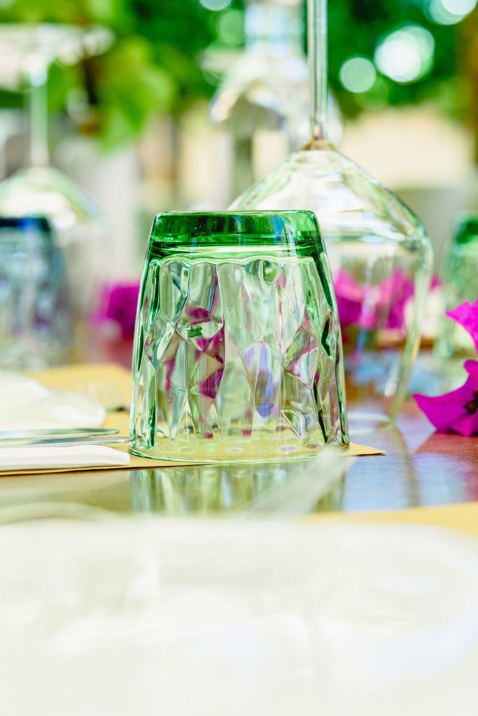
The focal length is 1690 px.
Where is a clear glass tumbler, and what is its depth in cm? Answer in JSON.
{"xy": [236, 340], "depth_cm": 64.6}
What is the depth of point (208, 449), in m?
0.65
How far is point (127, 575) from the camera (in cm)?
51.1
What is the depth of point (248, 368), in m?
0.65
